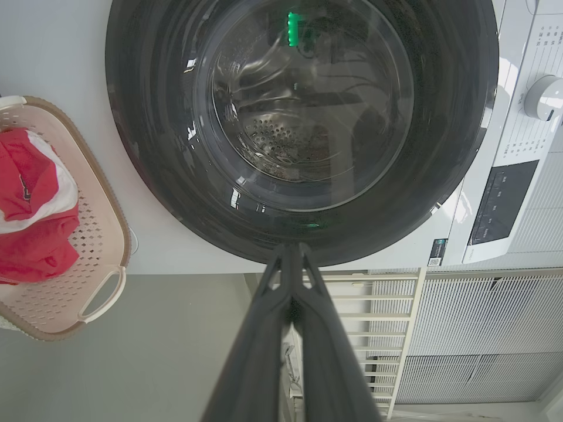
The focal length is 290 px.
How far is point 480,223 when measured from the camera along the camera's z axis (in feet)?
1.599

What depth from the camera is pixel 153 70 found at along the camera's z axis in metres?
0.375

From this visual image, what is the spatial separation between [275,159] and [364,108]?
0.161m

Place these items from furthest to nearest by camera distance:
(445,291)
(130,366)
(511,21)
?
(445,291) → (130,366) → (511,21)

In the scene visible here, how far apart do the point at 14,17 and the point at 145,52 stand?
203 millimetres

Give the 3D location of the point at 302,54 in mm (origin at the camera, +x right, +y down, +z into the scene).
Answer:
(33, -225, 419)

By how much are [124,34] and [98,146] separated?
19.1 centimetres

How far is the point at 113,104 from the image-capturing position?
39.8 cm

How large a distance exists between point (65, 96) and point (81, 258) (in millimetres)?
280

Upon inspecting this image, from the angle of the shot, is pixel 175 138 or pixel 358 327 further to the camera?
pixel 358 327

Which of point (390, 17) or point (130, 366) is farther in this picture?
point (130, 366)

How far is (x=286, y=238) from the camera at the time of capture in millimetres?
482

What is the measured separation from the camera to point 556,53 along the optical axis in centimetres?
35.6

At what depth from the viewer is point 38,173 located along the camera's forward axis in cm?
35.4

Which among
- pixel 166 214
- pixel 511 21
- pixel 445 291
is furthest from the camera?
pixel 445 291

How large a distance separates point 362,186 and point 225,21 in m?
0.301

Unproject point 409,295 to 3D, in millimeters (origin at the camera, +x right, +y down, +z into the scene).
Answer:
(793, 523, 1681)

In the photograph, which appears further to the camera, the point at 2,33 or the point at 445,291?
the point at 445,291

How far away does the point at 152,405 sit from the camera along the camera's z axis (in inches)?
30.58

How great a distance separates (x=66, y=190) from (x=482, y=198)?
2.007ft

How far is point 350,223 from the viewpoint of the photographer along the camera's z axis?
18.24 inches

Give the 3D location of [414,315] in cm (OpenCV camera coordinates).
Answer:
(84.1, 65.7, 171.0)

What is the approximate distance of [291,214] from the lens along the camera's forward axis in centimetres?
48.3
